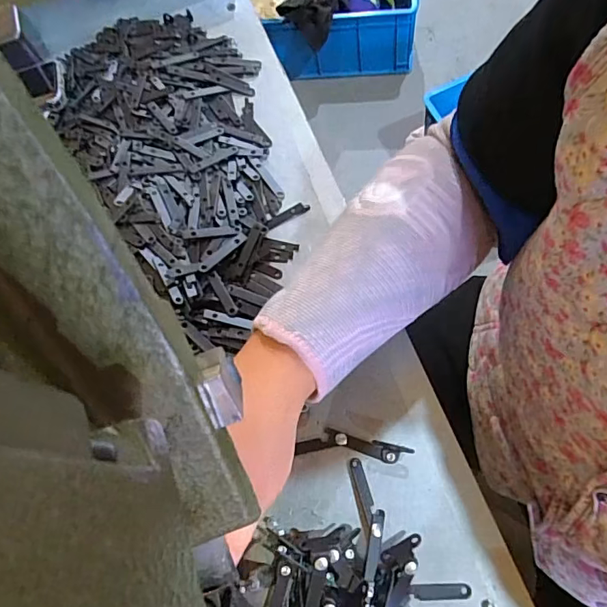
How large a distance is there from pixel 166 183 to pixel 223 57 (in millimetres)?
167

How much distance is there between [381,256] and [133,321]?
17.9cm

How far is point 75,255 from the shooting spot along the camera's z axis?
0.13 metres

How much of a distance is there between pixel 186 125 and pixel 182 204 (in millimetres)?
93

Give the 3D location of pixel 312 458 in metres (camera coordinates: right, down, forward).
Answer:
(0.007, 0.112, 0.347)

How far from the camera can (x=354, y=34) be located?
1415mm

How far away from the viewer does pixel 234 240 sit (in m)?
0.42

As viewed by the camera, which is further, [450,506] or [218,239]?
[218,239]

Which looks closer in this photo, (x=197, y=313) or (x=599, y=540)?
(x=599, y=540)

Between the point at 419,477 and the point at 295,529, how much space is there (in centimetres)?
9.3

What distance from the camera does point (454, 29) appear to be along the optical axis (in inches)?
60.50

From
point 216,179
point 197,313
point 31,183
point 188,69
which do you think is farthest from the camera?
point 188,69

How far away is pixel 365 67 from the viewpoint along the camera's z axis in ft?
5.03

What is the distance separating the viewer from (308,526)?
0.33 meters

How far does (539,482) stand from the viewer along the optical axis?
1.177ft

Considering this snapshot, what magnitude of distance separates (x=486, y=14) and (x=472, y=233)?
158.6 centimetres

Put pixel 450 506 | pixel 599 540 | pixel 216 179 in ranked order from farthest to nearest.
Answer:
pixel 216 179
pixel 450 506
pixel 599 540

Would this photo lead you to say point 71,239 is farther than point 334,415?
No

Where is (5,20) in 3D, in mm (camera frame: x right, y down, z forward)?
(-300, -285, 517)

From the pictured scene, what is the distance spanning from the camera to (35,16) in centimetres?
55.3

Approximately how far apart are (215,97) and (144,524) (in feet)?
1.54

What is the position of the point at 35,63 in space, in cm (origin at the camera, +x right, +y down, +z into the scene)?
(-28.1, -25.1, 53.4)

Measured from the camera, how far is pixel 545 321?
26.6 centimetres
